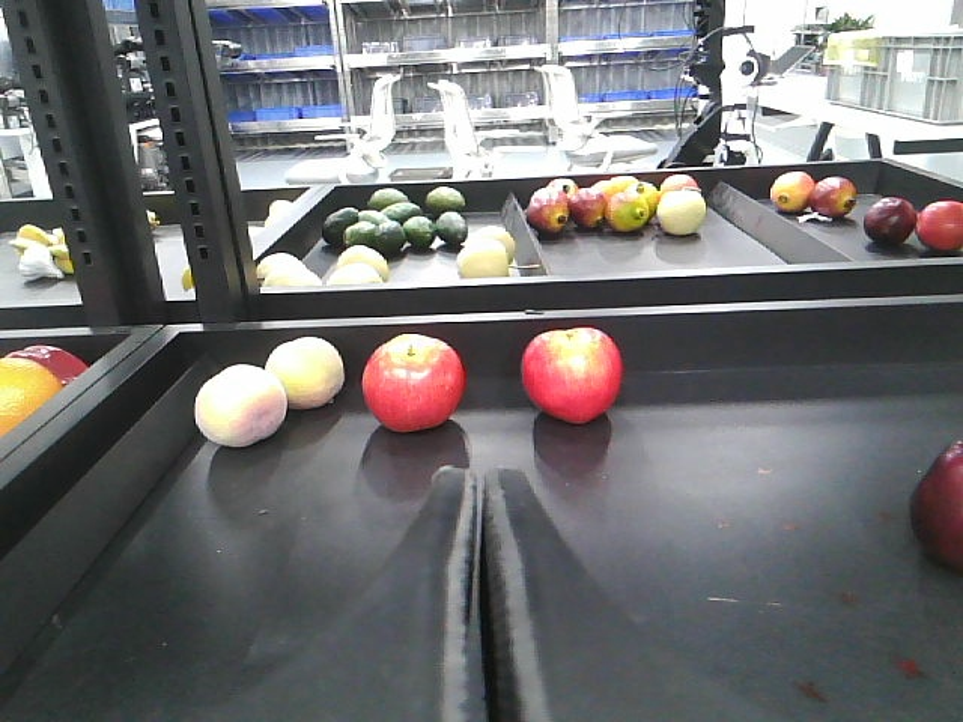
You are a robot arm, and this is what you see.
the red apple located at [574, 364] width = 3.7 in
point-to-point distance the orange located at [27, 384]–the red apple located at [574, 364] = 20.0 in
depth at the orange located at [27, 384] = 27.5 in
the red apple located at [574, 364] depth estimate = 27.0 in
